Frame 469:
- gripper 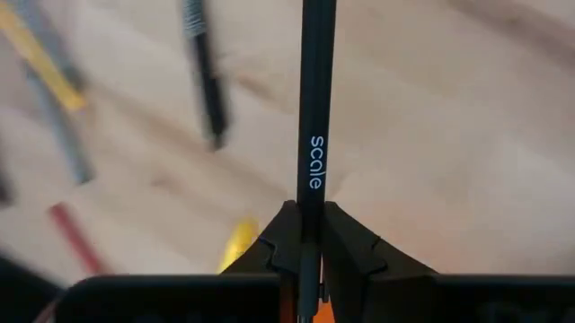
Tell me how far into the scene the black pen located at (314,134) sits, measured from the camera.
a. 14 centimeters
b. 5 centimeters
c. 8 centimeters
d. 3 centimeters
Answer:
c.
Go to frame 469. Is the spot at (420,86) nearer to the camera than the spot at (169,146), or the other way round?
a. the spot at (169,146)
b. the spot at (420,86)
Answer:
b.
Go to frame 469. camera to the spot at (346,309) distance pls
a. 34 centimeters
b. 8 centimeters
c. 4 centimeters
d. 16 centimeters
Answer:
b.
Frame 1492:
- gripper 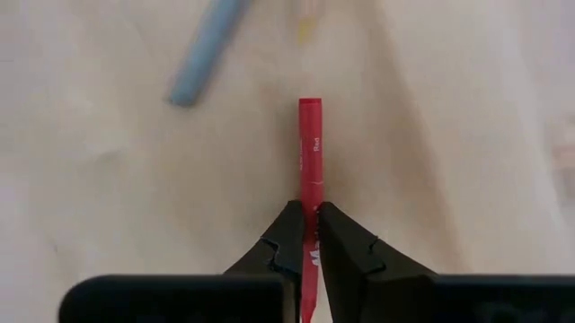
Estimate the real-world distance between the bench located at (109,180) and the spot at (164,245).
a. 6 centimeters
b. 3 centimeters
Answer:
b.
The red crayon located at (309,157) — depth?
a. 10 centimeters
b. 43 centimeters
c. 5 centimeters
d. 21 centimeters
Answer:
a.
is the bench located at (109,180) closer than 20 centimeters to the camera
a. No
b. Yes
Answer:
b.
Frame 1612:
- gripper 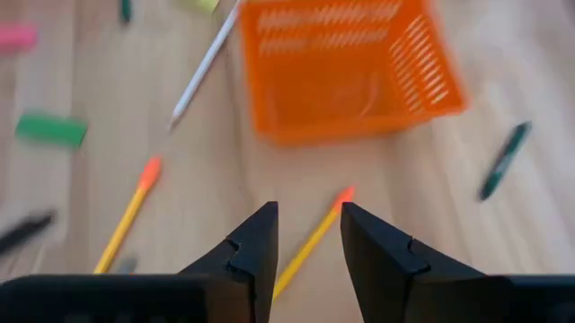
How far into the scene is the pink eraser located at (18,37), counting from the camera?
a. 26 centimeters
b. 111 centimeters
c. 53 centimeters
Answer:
a.
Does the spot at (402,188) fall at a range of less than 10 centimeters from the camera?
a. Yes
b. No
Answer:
b.
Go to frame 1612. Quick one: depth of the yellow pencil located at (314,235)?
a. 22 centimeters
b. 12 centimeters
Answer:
a.
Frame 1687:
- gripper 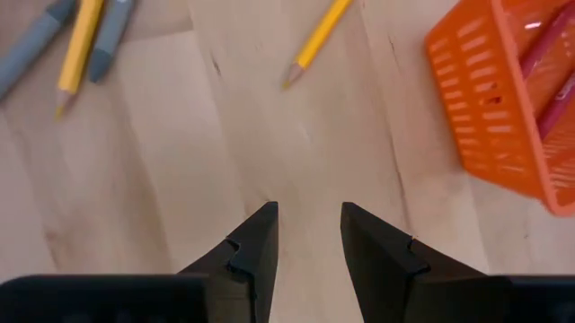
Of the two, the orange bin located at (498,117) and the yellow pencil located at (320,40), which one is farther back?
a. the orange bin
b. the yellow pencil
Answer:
b.
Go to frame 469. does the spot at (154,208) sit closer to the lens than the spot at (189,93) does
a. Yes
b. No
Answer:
b.
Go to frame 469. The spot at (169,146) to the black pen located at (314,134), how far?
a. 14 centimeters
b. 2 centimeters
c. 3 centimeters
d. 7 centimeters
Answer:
a.
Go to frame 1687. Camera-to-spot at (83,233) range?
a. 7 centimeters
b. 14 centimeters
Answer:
b.
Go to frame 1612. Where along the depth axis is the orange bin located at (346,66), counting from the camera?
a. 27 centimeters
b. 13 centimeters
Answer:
a.
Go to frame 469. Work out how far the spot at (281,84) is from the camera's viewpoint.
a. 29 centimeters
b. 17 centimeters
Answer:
b.
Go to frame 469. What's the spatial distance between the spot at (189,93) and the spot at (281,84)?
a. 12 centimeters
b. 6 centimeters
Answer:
b.
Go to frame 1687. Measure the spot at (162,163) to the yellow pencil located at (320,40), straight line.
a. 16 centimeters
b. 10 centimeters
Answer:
b.
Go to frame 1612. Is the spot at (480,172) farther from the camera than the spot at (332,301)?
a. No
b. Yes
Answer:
b.
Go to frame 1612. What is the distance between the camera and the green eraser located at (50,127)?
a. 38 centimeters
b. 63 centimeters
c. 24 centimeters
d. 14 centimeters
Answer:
c.
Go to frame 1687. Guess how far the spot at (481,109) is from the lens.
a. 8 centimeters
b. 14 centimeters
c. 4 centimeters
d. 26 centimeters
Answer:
b.
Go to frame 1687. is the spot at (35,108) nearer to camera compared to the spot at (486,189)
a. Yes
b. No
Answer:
a.
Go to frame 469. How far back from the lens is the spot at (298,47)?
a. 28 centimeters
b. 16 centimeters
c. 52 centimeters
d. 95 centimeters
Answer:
b.
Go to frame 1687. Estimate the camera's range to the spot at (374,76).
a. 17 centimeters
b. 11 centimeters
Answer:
a.
